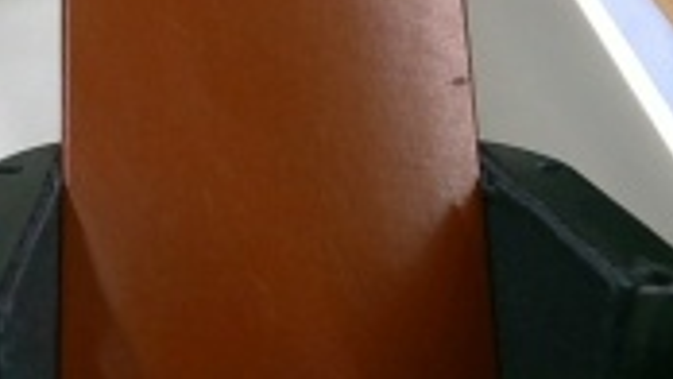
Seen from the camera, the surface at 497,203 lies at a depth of 9.1 cm.
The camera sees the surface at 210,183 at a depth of 8.8 cm.
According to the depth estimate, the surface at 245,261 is 8.7 cm from the camera.
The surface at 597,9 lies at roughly 15.6 cm from the camera.
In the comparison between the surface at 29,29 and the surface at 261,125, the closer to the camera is the surface at 261,125.
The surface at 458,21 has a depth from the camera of 9.6 cm.
